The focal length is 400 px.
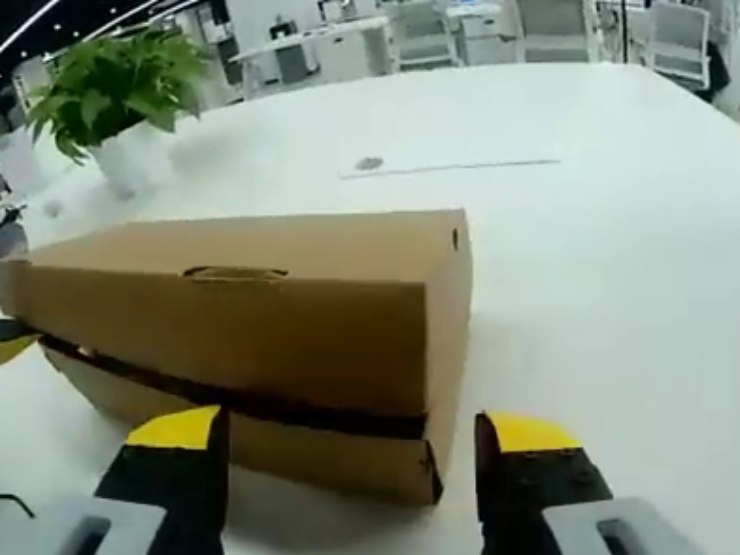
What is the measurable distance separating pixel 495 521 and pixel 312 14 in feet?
19.018

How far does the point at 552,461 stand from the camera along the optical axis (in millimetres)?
81

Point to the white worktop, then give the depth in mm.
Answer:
(650,248), 300 mm

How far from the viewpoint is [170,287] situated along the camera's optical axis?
0.120 m

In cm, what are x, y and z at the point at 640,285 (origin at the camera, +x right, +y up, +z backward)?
(22.3, -1.3, -27.3)

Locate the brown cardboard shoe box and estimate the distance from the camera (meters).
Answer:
[253, 333], 0.116 meters

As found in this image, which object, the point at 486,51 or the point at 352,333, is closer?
the point at 352,333

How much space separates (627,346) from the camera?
23.6 cm

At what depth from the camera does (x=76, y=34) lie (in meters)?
4.405

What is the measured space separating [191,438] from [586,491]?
93 mm

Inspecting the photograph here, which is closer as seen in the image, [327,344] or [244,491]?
[327,344]

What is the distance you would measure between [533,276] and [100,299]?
30.1 cm

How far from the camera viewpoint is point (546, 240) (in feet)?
1.117

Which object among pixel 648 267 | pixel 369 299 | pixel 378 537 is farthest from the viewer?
pixel 648 267

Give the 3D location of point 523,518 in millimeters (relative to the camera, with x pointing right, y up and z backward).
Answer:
(31, -49, -65)

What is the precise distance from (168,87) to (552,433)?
0.737 metres

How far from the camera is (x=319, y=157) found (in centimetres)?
58.4

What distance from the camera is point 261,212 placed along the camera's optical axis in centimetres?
47.7

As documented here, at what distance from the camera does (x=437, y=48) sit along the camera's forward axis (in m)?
2.662
